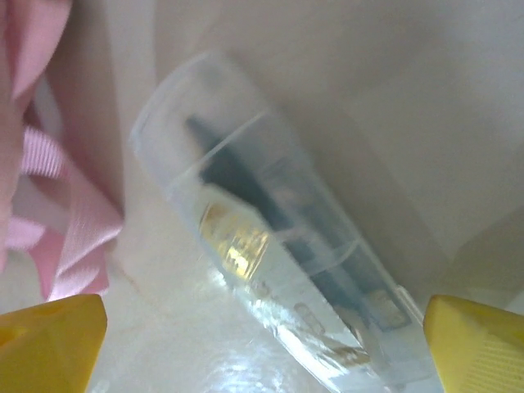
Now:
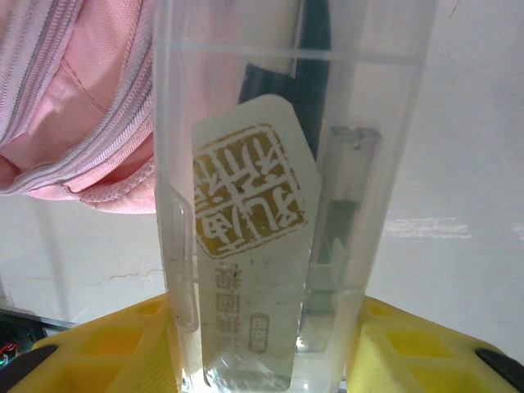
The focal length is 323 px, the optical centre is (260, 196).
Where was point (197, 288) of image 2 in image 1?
moved
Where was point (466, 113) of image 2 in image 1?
[304, 58]
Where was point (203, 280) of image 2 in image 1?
moved
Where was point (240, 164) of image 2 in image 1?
moved
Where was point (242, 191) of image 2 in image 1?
moved
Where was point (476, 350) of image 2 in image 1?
on the gripper
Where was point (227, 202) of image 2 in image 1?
moved
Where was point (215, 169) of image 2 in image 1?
moved
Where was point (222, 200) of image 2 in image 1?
moved
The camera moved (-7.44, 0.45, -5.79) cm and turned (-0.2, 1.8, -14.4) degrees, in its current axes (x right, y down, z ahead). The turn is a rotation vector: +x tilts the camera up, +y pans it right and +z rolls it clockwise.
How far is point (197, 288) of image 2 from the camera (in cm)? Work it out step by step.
Same point in image 1: it moved, so can't triangulate
Depth ≈ 7.4 cm
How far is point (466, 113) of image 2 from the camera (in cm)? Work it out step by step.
Same point in image 1: (304, 58)
Lens distortion: small
Corrected for the turn = (304, 58) rotated by (0.2, -1.8, 14.4) degrees = (327, 71)
Parallax in x = 327 - 466 = -139 px
Pixels from centre = 327 - 260 = 67 px
Depth = (focal length * move right - pixels from centre * move ahead) / parallax = (323 * (-7.44) - 67 * (-5.79)) / (-139) = (-2403.12 - (-387.93)) / (-139) = -2015.19 / (-139) = 14.5 cm
